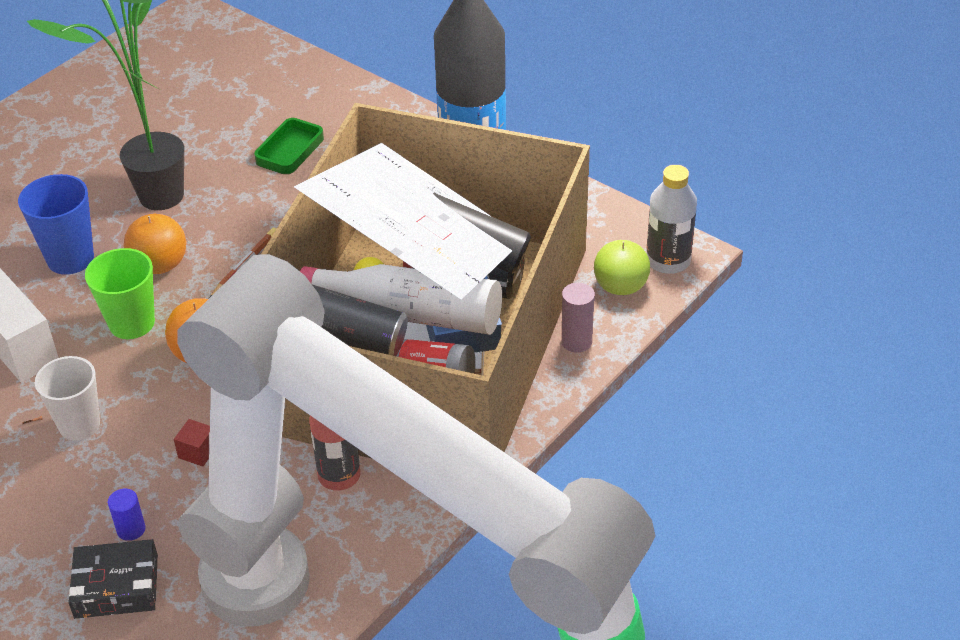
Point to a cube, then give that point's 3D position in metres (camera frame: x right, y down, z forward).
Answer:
(193, 442), at (-0.316, 0.135, 1.693)

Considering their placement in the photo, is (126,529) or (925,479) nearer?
(126,529)

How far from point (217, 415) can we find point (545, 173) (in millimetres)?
662

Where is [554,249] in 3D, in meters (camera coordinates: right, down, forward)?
(0.085, -0.080, 1.753)

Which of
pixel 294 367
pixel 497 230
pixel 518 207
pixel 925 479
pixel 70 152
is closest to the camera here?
pixel 294 367

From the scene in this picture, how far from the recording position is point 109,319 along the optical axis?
183.1 cm

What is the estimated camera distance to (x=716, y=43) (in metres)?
3.808

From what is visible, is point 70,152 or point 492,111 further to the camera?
point 70,152

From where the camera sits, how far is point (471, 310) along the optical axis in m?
1.674

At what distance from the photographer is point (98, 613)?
5.146 feet

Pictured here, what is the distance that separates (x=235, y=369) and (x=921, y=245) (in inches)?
91.46

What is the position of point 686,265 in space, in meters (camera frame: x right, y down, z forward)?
(0.258, -0.068, 1.920)

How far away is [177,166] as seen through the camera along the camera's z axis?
1981mm

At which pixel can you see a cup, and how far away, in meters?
[123,291], 1.787 meters

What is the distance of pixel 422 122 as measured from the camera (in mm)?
1879

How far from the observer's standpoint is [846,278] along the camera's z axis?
320.2 centimetres

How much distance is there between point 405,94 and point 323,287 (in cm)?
53.6

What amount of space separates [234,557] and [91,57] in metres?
1.061

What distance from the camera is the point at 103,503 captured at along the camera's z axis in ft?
5.501
